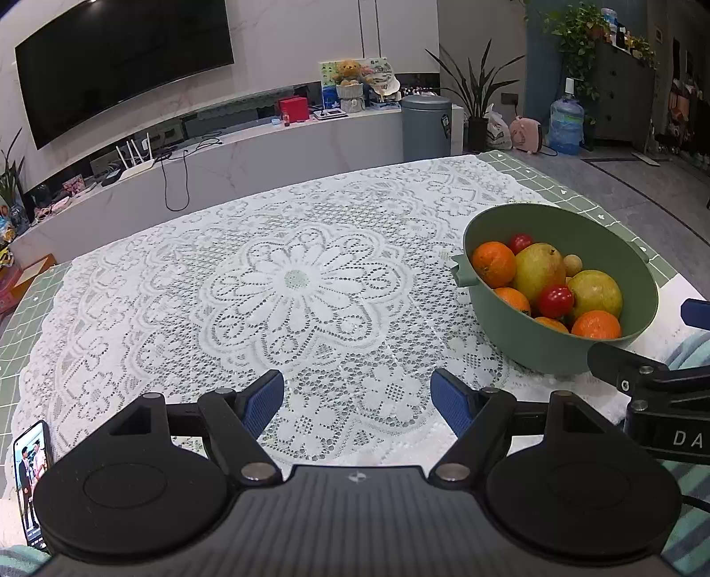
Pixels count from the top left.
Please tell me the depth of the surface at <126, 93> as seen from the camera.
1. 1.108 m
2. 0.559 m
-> 1.
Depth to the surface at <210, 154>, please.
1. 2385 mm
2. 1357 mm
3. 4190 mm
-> 2.
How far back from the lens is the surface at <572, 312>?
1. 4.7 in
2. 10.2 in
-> 2.
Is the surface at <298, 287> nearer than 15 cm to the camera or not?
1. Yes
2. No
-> 2.
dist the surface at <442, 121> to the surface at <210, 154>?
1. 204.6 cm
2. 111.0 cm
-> 2.
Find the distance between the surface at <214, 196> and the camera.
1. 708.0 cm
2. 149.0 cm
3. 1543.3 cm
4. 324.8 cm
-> 2.
